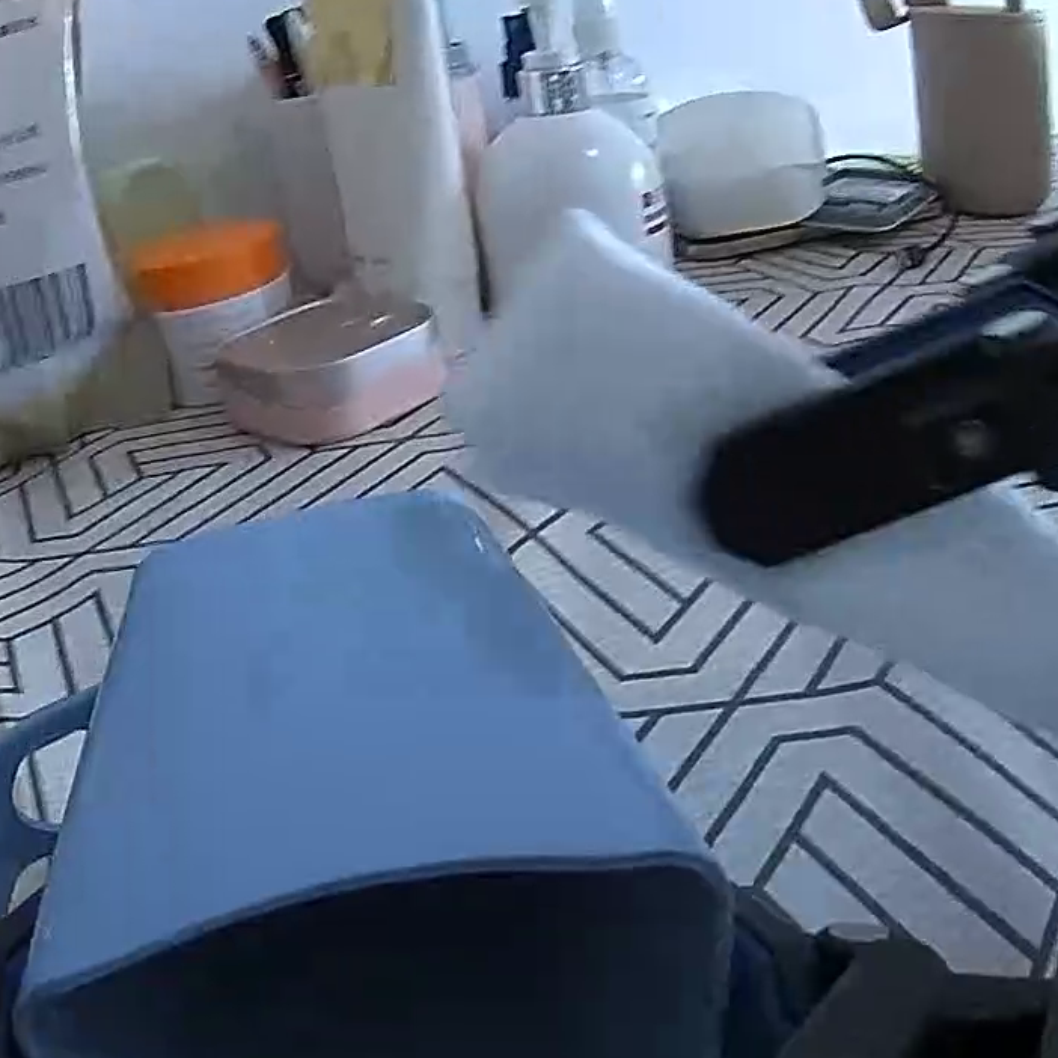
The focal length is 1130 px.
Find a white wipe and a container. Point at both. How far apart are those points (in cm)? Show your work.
White wipe: at (597, 395), depth ≈ 14.2 cm
Container: at (213, 279), depth ≈ 40.2 cm
Gap in the image plane ≈ 13.5 cm
Depth gap = 40.2 − 14.2 = 26.0 cm
Distance = √(gap in the image plane² + depth gap²) = √(13.5² + 26.0²) = 29.3 cm
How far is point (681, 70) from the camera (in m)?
0.542
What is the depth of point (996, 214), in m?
0.464
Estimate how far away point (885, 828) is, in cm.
18.4
